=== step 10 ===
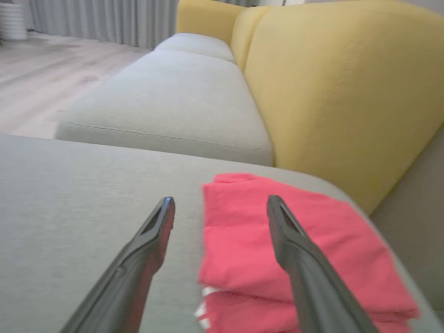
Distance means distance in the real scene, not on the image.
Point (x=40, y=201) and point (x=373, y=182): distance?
Approximately 66.9 cm
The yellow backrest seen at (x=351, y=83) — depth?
Approximately 45.1 cm
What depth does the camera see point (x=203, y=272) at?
Approximately 17.4 cm
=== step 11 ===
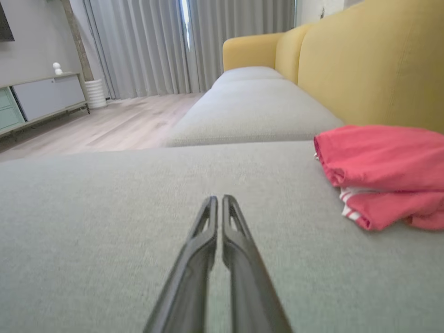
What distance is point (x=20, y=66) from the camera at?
Approximately 229.2 cm
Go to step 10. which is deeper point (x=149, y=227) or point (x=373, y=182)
Point (x=373, y=182)
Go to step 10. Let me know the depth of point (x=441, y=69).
Approximately 43.0 cm
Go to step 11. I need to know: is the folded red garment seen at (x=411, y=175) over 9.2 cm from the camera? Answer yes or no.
Yes
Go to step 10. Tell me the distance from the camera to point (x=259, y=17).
Approximately 140.3 cm
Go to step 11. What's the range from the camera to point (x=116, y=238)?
Approximately 23.7 cm
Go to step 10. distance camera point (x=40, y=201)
Approximately 24.8 cm
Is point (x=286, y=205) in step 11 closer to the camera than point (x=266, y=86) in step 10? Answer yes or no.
Yes
